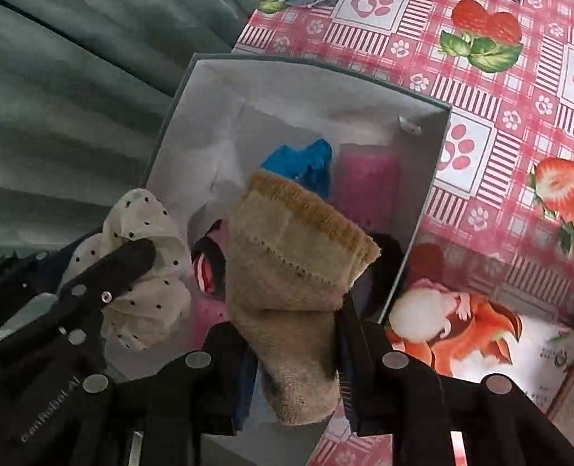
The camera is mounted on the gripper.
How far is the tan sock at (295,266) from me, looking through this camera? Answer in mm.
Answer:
91 mm
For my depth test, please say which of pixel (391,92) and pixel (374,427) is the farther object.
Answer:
Pixel (391,92)
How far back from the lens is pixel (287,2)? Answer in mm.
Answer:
325 mm
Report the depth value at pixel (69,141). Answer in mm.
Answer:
586 mm
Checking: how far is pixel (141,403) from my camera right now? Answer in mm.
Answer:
71 mm
